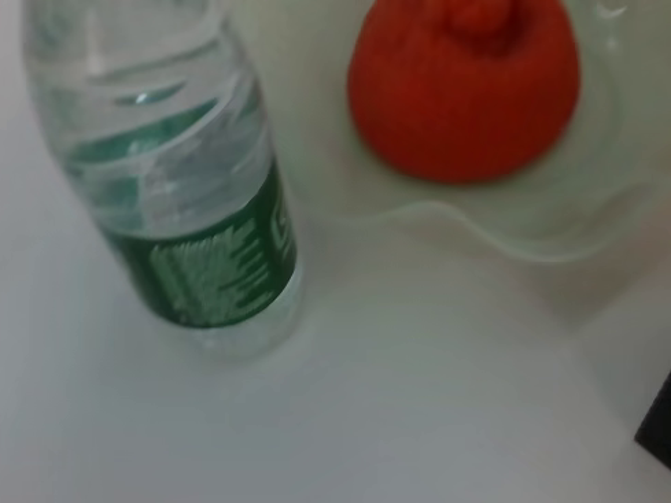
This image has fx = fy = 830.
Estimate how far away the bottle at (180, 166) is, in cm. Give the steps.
True span ≈ 5.7 cm
Edge pixels: (74, 192), (271, 145)
Span in the image = sqrt((271 - 74)^2 + (192 - 145)^2) = 203 px
Depth = focal length * true span / span in the image = 830 * 5.7 / 203 = 23.3 cm
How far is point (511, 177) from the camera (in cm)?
32.4
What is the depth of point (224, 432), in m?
0.29
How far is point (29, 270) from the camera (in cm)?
33.4
